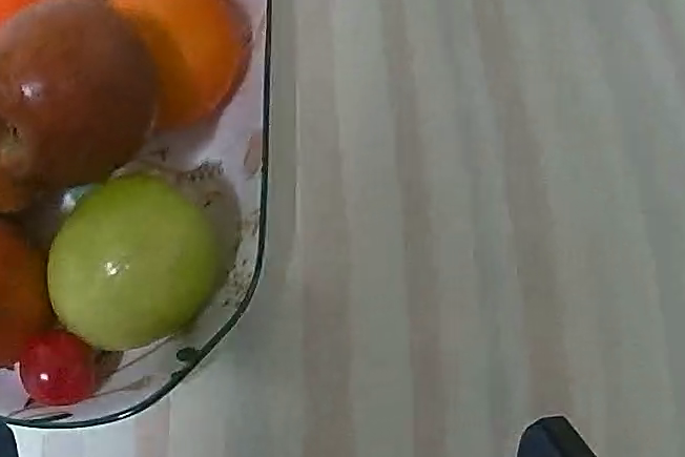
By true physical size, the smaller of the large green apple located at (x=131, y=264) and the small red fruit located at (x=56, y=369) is the small red fruit.
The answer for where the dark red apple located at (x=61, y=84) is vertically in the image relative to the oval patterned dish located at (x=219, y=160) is up.
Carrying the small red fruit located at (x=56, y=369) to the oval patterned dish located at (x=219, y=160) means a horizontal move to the right in the frame.
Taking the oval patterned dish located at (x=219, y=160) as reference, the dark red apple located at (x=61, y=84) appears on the left side in the photo.
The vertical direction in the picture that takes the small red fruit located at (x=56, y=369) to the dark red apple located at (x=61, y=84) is up.
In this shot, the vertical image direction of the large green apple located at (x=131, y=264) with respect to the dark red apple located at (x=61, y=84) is down.
